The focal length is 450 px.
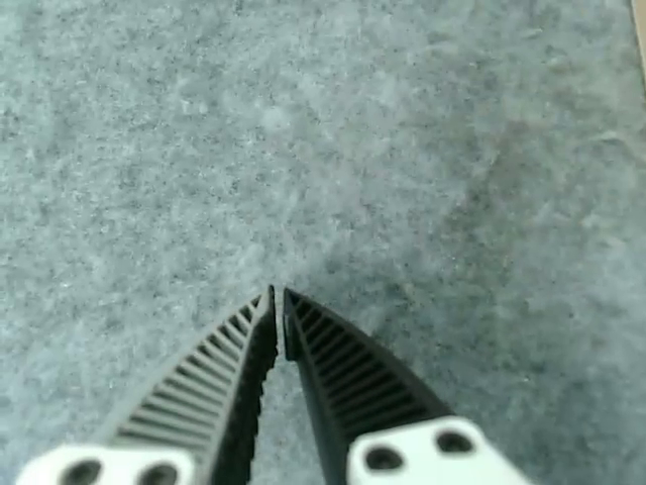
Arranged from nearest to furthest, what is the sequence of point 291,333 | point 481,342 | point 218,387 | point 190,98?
point 218,387 → point 291,333 → point 481,342 → point 190,98

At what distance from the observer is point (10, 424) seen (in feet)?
0.480

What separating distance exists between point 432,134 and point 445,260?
46 millimetres

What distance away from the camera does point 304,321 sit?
0.381 ft

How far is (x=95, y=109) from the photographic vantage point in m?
0.172

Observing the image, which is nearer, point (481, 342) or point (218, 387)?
point (218, 387)

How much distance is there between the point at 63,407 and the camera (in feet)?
0.482

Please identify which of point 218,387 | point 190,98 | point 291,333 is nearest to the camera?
point 218,387

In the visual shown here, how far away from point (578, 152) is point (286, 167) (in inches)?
4.00

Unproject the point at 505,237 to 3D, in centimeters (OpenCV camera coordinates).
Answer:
(6.1, -0.2, 15.3)

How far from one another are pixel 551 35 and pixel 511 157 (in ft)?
0.169

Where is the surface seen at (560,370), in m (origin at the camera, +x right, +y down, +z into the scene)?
(0.074, 0.039, 0.142)

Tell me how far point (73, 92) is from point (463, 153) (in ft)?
0.483

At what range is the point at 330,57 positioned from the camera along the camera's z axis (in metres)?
0.172

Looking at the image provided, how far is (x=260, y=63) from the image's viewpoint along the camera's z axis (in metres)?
0.173

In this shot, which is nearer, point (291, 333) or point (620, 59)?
point (291, 333)

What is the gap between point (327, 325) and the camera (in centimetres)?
11.4

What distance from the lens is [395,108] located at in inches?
6.52

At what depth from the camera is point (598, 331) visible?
145 mm

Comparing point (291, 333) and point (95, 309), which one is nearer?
point (291, 333)

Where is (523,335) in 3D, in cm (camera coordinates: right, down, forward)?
(6.4, 2.9, 14.5)

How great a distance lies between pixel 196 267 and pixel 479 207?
0.324 feet
